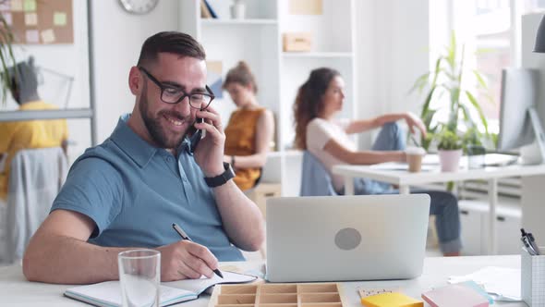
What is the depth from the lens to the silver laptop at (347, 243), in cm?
160.6
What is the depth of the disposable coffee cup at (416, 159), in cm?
356.2
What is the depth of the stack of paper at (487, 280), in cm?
164.9
